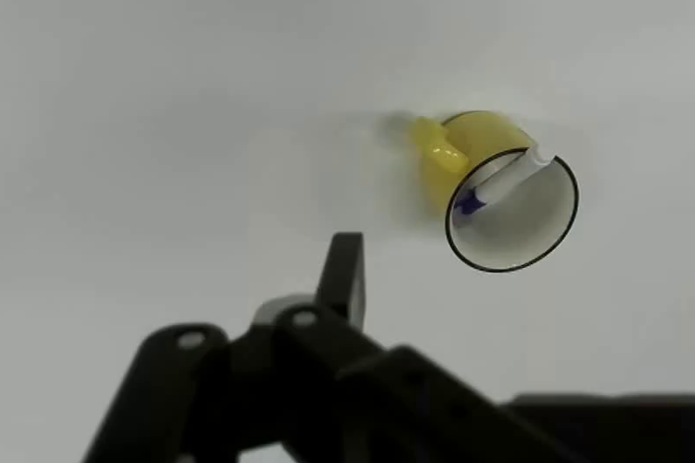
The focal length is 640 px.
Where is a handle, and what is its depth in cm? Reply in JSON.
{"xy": [429, 132], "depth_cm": 42.5}
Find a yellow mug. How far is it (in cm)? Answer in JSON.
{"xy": [503, 236], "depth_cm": 47.2}
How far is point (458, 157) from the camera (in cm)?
41.9
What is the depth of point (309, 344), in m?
0.11
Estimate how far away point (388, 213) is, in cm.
50.8
